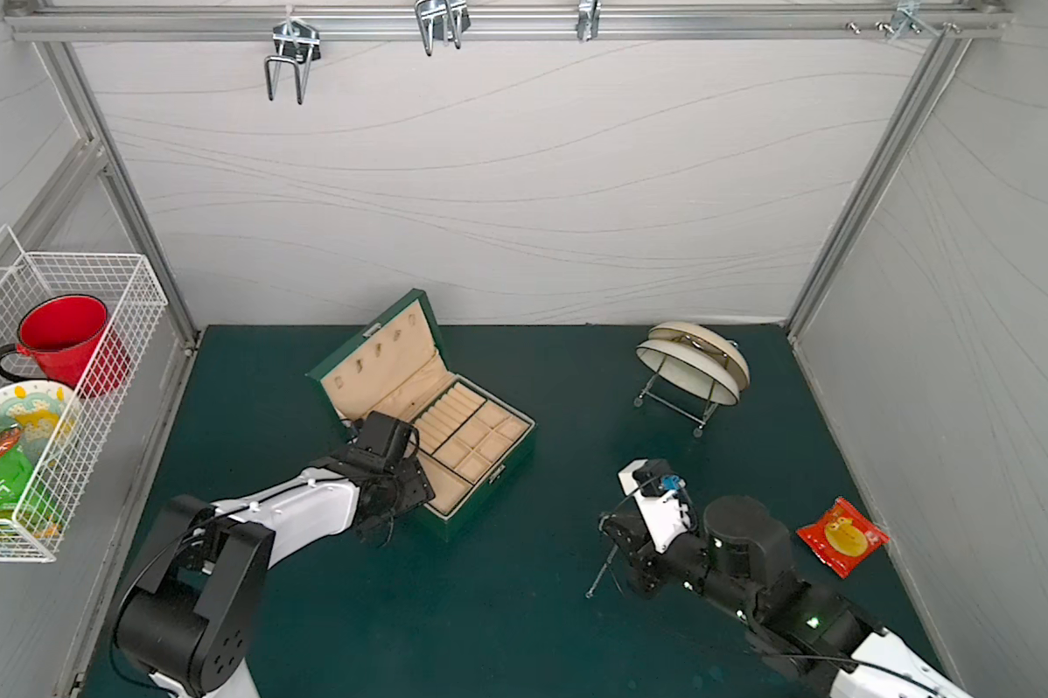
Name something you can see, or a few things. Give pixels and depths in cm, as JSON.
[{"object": "round mirror on wire stand", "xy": [697, 371], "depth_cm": 94.4}]
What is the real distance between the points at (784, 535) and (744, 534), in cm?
3.4
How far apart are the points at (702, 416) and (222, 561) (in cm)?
82.7
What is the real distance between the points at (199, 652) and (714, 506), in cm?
46.1
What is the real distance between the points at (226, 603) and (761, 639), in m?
0.46
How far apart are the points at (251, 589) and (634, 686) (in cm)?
55.8
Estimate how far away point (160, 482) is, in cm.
102.8
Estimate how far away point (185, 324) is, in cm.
122.2
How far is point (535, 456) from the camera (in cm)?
108.3
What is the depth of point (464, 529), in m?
0.97
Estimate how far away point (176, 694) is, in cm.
51.9
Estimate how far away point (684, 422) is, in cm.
108.1
